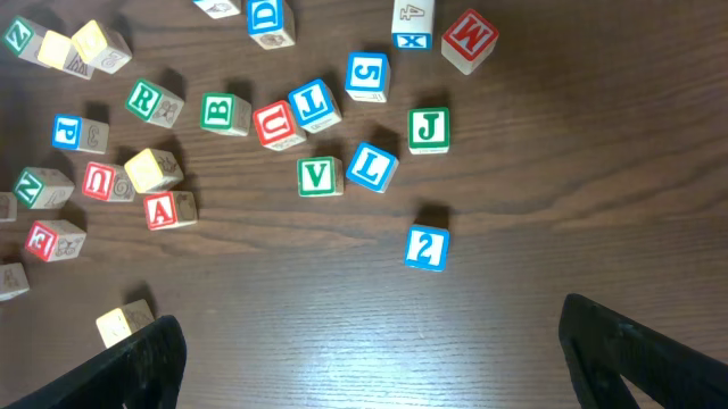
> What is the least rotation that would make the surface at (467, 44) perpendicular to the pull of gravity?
approximately 2 deg
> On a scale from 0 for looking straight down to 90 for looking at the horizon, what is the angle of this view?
approximately 10 deg
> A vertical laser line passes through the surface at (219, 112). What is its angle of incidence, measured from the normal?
approximately 0 deg
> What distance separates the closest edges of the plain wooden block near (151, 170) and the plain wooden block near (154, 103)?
approximately 22 mm
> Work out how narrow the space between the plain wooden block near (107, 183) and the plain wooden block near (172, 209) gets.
approximately 35 mm
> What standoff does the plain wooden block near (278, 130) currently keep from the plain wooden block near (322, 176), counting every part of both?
approximately 20 mm
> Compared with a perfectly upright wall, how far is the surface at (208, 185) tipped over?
approximately 90 deg
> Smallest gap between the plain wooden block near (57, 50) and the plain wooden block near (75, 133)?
approximately 42 mm
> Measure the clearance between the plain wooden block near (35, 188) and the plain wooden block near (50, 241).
approximately 14 mm
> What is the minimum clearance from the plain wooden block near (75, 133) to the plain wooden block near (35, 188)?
approximately 31 mm
